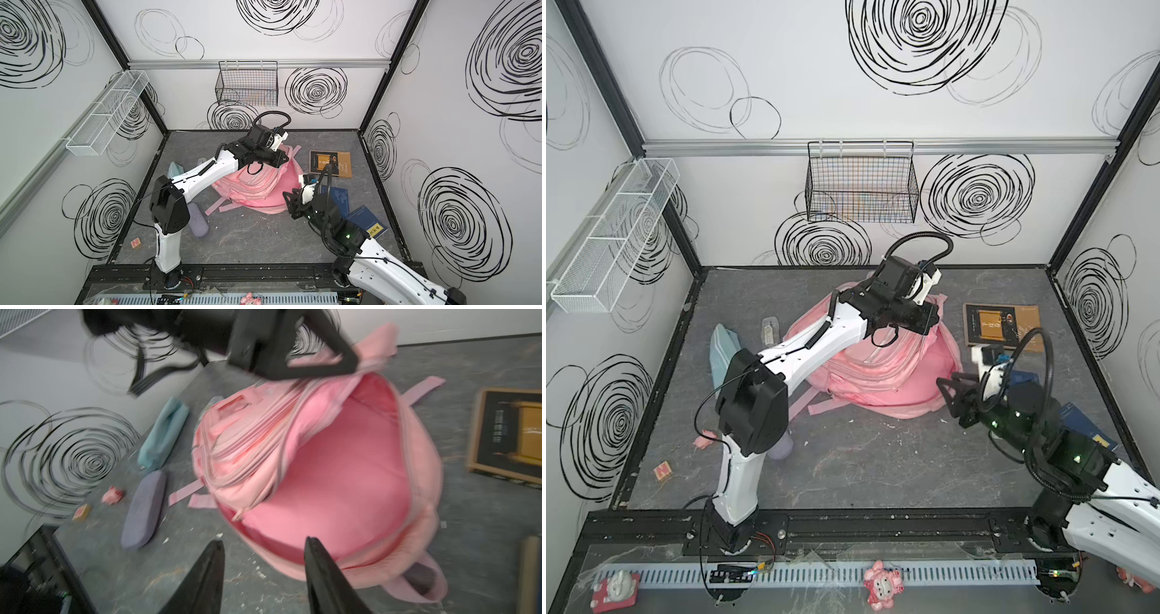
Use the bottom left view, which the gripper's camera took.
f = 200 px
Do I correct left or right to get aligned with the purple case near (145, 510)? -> left
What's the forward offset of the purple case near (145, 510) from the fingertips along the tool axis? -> Approx. 23.3 cm.
